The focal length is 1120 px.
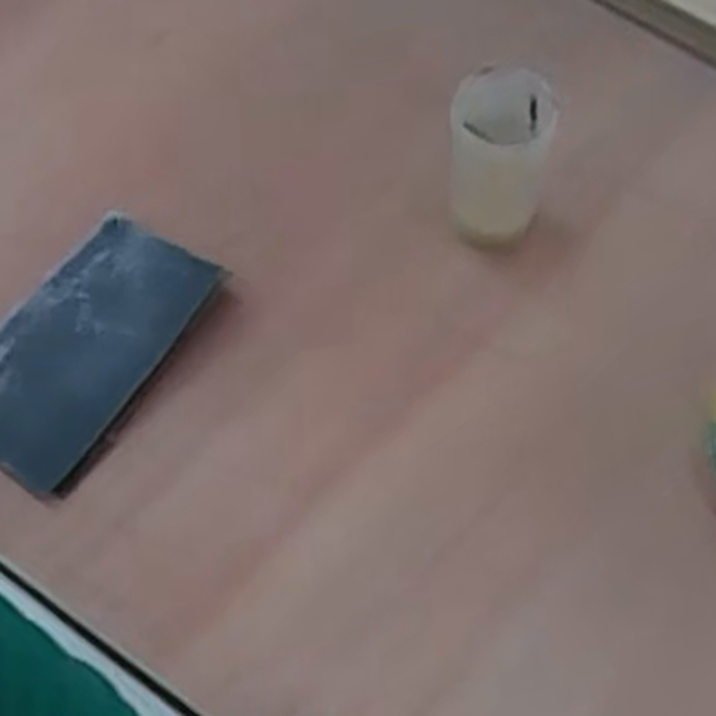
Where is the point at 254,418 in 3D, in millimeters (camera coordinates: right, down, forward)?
(-41, 24, 448)

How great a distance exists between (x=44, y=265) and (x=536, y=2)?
26.9 cm

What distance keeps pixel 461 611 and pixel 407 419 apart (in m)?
0.083

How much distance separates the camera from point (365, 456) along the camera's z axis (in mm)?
439

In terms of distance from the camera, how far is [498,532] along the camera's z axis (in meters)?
0.418

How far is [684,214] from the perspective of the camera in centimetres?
50.7

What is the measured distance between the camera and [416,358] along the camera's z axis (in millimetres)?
459

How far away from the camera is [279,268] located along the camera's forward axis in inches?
19.21

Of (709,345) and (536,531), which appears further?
(709,345)

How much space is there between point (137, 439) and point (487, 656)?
16.0 centimetres

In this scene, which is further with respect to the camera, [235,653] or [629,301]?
[629,301]

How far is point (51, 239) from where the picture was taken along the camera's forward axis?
0.480m

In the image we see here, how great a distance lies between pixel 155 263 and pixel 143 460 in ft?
0.272

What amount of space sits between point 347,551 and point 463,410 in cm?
7.6

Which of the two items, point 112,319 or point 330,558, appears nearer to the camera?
point 330,558

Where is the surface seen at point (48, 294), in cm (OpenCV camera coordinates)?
(-12.5, -2.5, 46.4)

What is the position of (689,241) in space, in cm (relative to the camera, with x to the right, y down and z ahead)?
(14.8, -5.2, 50.0)

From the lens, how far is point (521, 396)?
17.72 inches

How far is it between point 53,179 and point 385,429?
18.2 cm

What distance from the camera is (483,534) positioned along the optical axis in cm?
41.8

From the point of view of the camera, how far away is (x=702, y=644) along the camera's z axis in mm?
395
